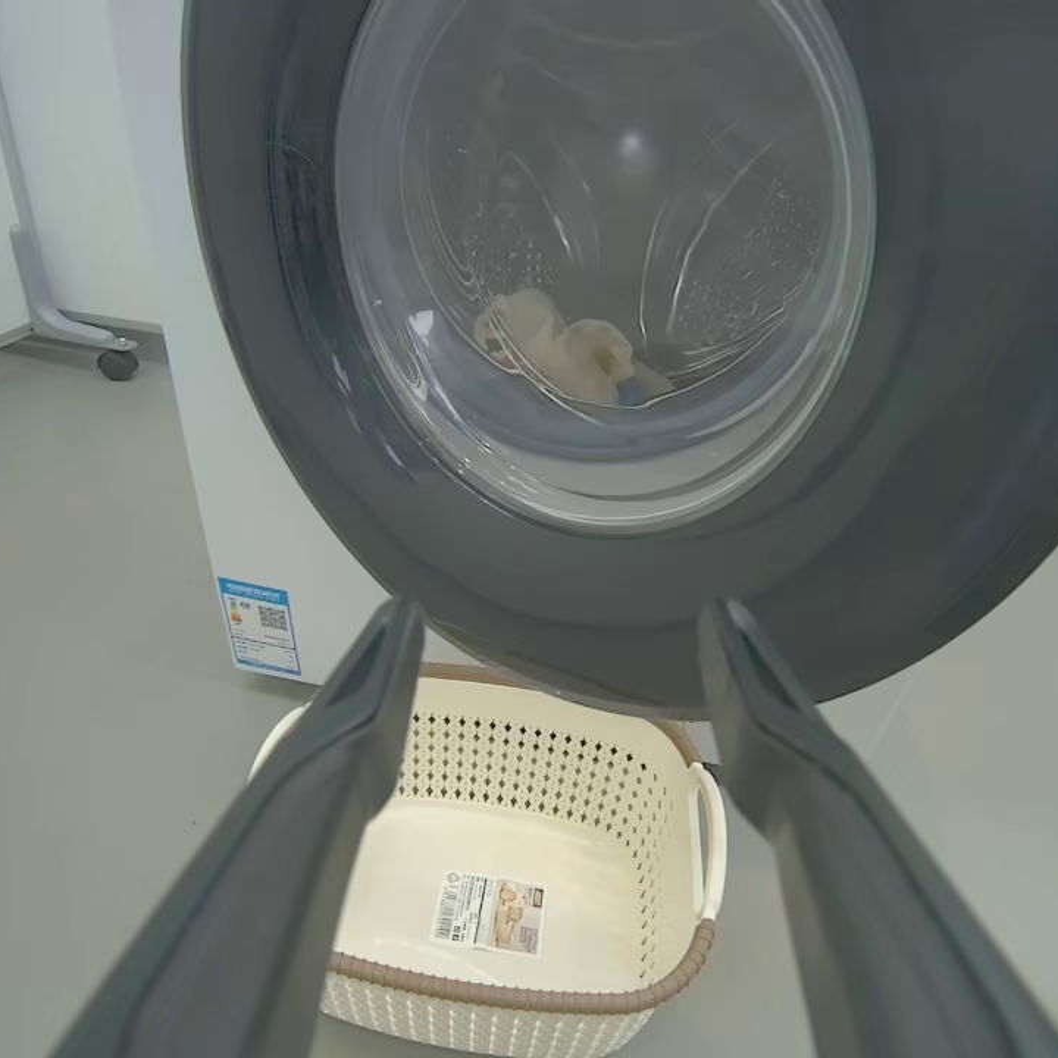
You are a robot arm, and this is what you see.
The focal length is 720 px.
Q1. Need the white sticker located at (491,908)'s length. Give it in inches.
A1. 3.1 inches

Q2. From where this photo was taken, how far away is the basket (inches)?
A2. 23.7 inches

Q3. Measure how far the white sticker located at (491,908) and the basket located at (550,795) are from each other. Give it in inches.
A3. 3.8 inches

